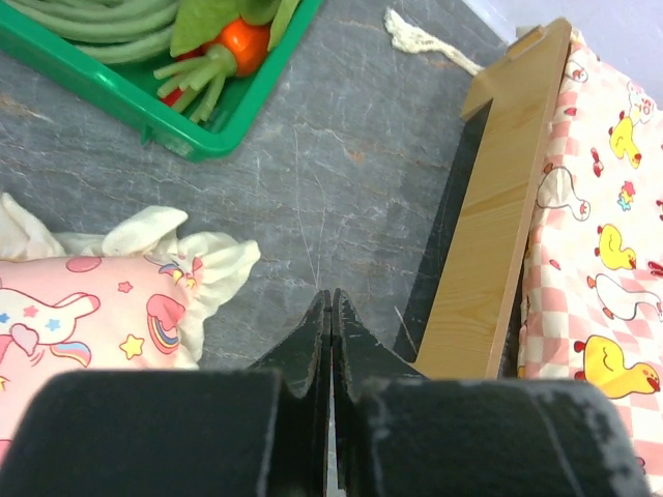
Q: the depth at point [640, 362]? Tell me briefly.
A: Point [640, 362] sits 10 inches from the camera.
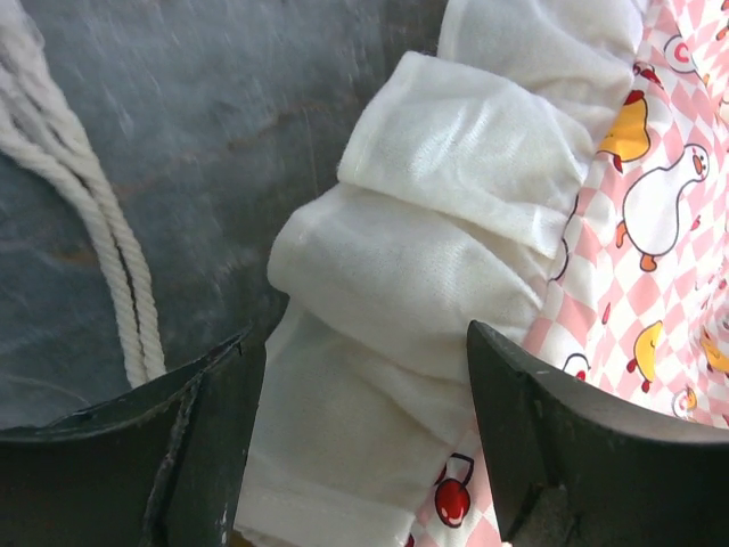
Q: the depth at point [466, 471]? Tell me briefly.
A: Point [466, 471] sits 5 inches from the camera.
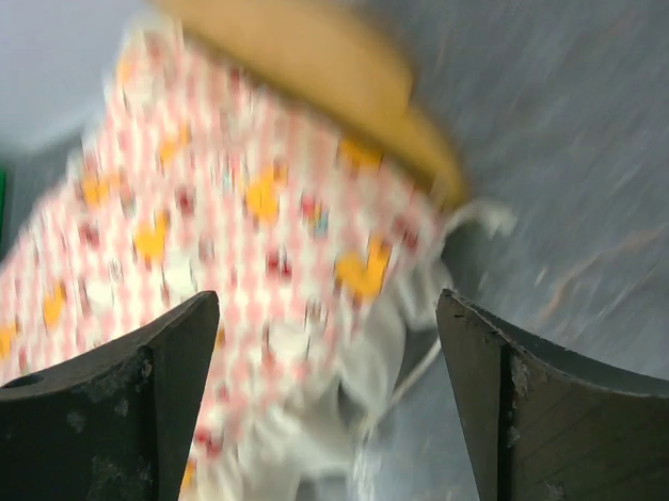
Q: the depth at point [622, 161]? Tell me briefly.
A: Point [622, 161] sits 14 inches from the camera.
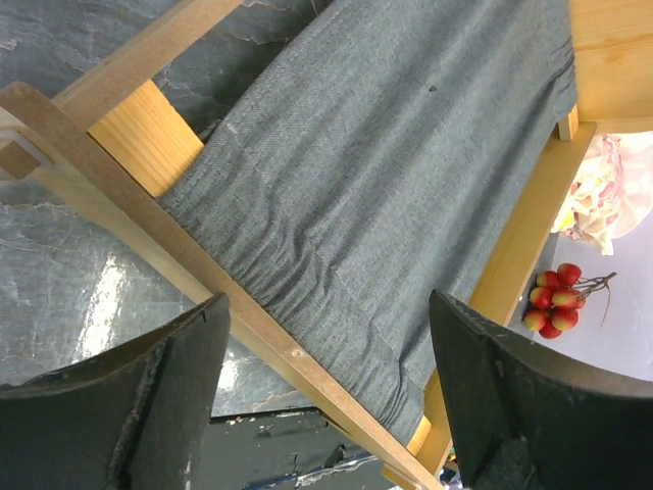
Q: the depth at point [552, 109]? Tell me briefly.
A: Point [552, 109] sits 18 inches from the camera.
